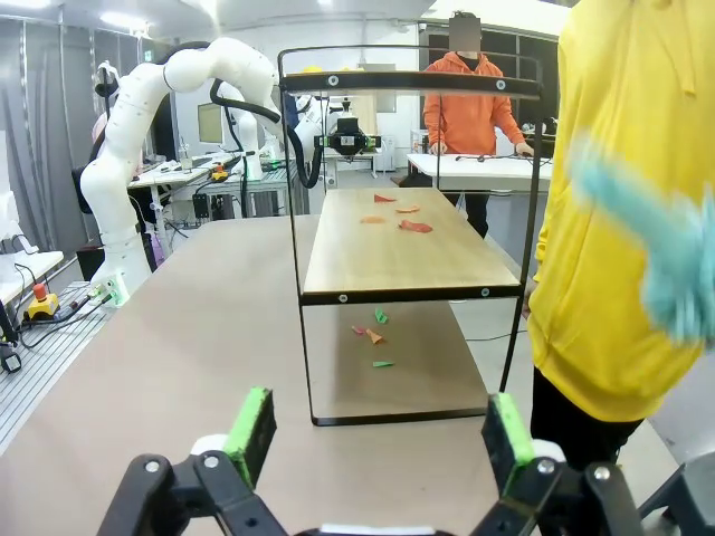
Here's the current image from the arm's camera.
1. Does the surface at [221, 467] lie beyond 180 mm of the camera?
no
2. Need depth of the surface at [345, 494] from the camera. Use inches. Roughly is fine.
Approximately 13 in.
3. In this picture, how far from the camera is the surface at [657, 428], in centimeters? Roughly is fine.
Roughly 111 cm.
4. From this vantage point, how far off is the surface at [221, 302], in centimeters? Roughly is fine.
Around 73 cm.
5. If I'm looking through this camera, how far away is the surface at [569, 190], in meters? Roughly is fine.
Roughly 0.48 m.
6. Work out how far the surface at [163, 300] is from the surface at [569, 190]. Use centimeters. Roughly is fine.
I'd say 76 cm.
